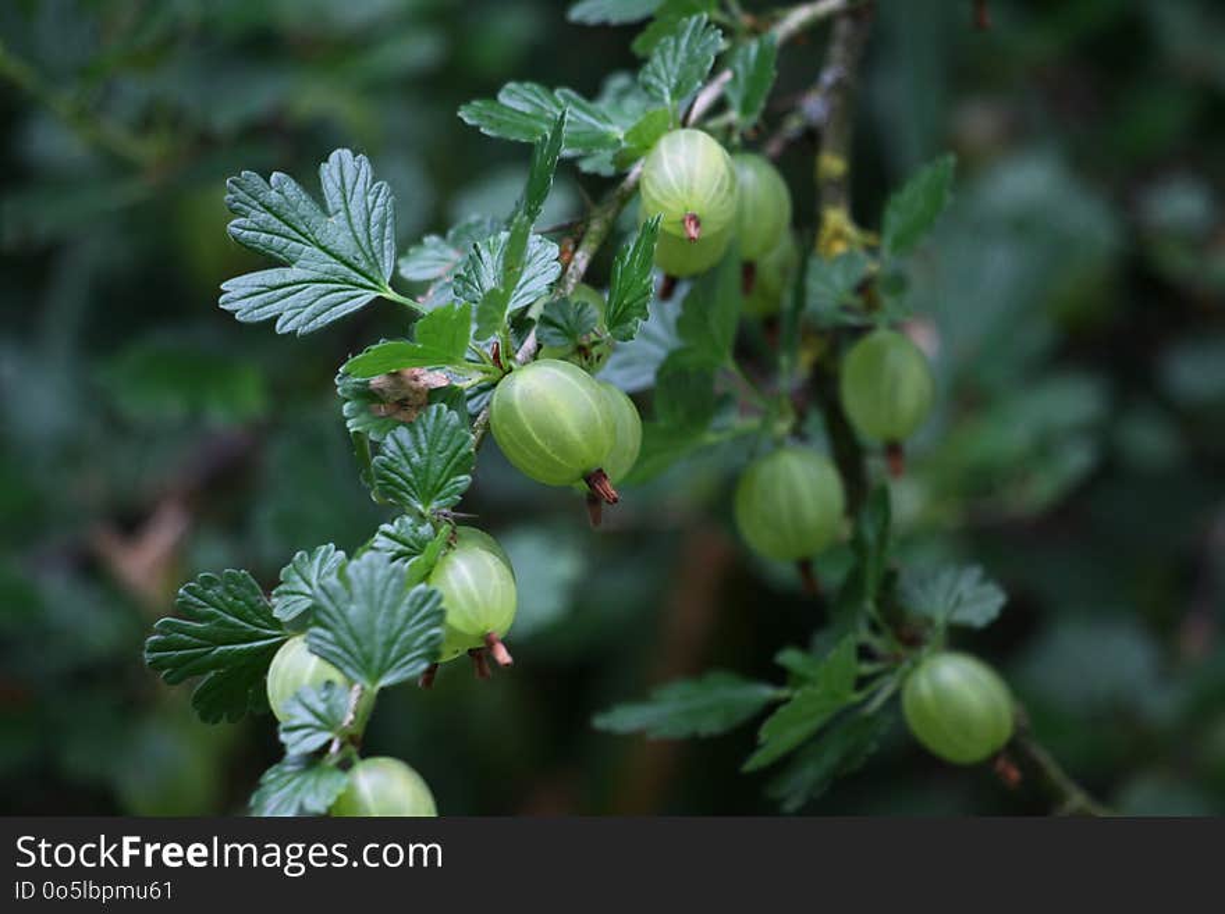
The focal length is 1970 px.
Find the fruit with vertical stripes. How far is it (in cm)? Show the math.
Location: (789, 504)
Opposite edges: (769, 558), (812, 450)
Span in pixels = √((812 − 769)² + (558 − 450)²) = 116 px
Actual span ≈ 1.9 cm
Depth = focal length × actual span / span in pixels = 1970 × 1.9 / 116 = 32.3 cm
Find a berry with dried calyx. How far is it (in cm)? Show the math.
Location: (689, 185)
Opposite edges: (673, 131), (705, 234)
Span in pixels = √((705 − 673)² + (234 − 131)²) = 108 px
Actual span ≈ 1.5 cm
Depth = focal length × actual span / span in pixels = 1970 × 1.5 / 108 = 27.4 cm
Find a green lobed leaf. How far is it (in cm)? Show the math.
Location: (691, 707)
Opposite edges: (593, 725), (778, 690)
Span in pixels = √((778 − 593)² + (725 − 690)²) = 188 px
Actual span ≈ 3.1 cm
Depth = focal length × actual span / span in pixels = 1970 × 3.1 / 188 = 32.5 cm
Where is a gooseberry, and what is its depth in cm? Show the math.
Location: (554, 425)
Opposite edges: (512, 372), (614, 502)
Span in pixels = √((614 − 512)² + (502 − 372)²) = 165 px
Actual span ≈ 2.1 cm
Depth = focal length × actual span / span in pixels = 1970 × 2.1 / 165 = 25.1 cm
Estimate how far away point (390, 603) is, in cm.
23.9
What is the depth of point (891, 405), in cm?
32.4
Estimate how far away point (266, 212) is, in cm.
27.2
